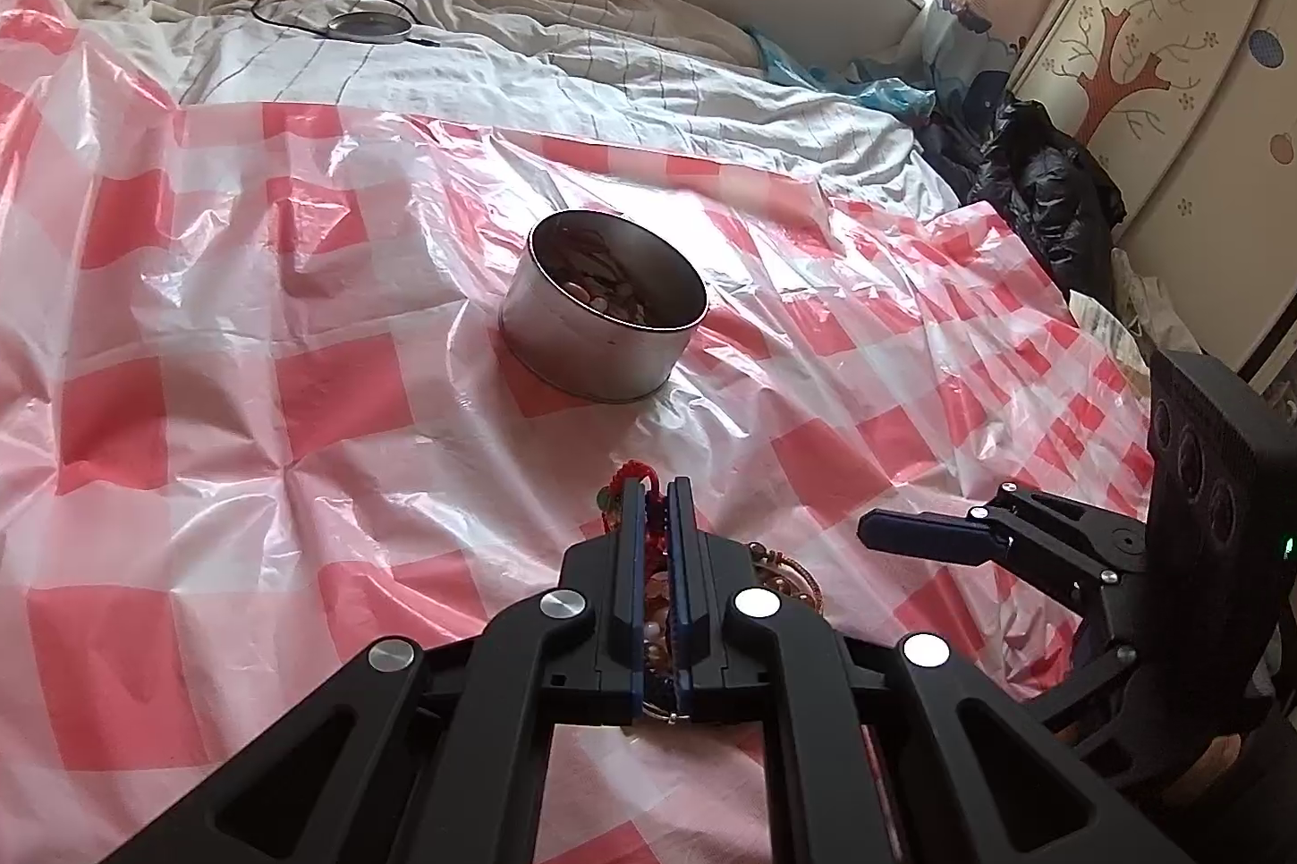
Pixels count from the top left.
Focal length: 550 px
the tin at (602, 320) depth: 237 mm.
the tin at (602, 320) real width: 89 mm.
